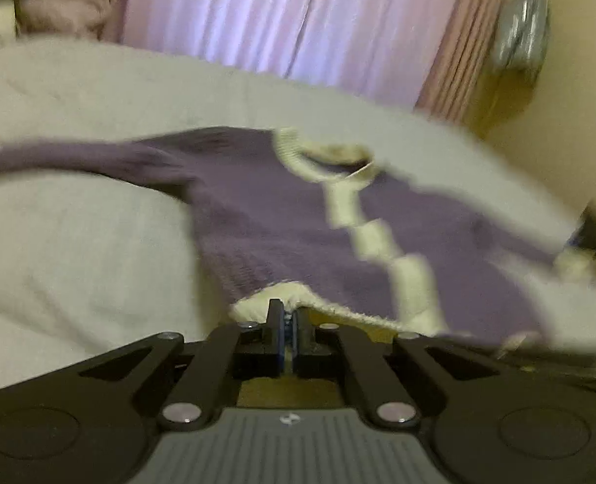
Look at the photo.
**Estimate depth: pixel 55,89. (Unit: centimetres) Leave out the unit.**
56.9

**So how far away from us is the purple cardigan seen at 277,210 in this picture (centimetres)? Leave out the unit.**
41.7

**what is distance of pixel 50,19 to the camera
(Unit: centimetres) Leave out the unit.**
98.1

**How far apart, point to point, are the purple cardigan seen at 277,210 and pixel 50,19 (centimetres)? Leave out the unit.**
137.0

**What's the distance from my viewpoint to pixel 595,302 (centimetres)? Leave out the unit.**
49.7

